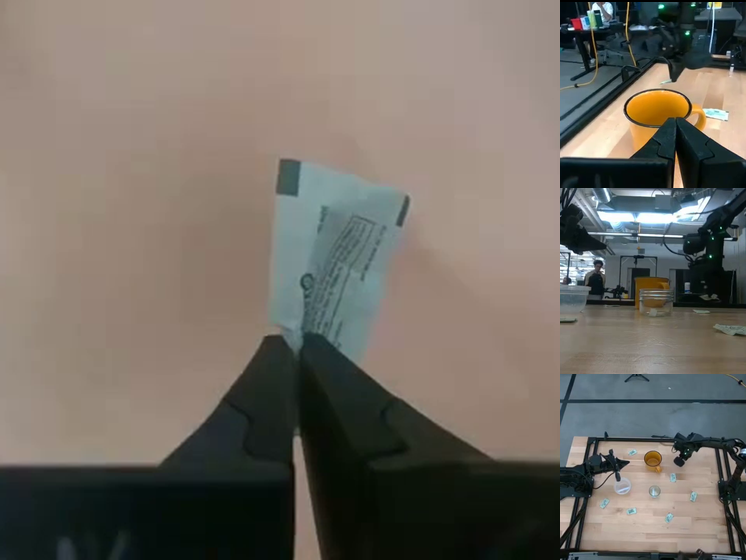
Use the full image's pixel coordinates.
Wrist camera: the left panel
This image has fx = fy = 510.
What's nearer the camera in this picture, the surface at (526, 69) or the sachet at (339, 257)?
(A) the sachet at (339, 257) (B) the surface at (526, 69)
(A) the sachet at (339, 257)
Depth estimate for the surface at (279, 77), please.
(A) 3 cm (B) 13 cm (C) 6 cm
(B) 13 cm
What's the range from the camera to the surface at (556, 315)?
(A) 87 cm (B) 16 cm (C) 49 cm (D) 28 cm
(B) 16 cm
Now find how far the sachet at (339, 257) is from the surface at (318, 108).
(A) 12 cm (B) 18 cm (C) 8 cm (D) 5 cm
(D) 5 cm
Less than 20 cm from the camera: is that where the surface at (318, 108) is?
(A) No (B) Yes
(B) Yes
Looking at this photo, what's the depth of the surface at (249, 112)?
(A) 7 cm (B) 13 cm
(B) 13 cm
